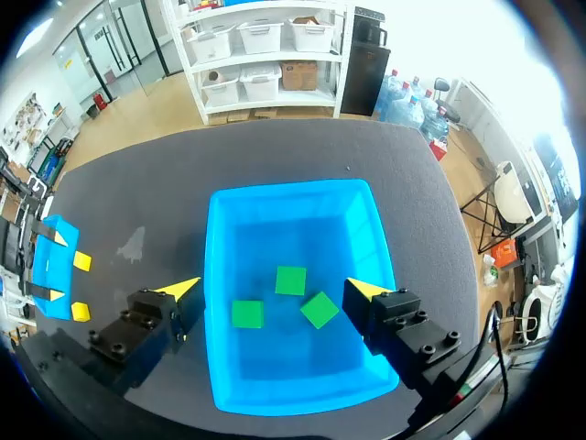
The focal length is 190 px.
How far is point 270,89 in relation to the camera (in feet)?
3.947

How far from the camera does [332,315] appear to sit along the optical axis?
17.0 centimetres

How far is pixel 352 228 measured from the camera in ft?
0.753

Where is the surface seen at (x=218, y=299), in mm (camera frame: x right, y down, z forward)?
(-61, 82, 167)

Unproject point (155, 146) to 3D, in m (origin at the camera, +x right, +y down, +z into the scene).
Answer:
(-0.285, -0.153, 0.351)

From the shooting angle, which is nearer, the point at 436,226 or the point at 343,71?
the point at 436,226

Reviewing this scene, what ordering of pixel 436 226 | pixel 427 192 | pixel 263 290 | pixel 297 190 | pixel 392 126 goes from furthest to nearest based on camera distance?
pixel 392 126
pixel 427 192
pixel 436 226
pixel 263 290
pixel 297 190

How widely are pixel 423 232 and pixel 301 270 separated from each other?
0.669 feet

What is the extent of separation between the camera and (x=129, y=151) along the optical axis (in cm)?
35.7

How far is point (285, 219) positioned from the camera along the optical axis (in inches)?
9.55

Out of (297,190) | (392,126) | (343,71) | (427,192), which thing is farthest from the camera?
(343,71)

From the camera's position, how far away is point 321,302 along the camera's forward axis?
0.577 ft

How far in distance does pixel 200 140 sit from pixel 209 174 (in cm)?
10.0

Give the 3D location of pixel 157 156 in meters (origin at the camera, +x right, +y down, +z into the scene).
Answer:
(-0.259, -0.121, 0.334)

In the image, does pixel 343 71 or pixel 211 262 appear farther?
pixel 343 71

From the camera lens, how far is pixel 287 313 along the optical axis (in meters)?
0.202

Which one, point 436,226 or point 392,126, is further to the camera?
point 392,126

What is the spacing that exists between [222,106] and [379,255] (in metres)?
1.550

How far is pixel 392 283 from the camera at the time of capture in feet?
0.489

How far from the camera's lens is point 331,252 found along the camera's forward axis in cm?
23.0

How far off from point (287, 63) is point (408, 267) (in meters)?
1.501

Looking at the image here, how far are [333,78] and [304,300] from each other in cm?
179.1

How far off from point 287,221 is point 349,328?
15.6cm
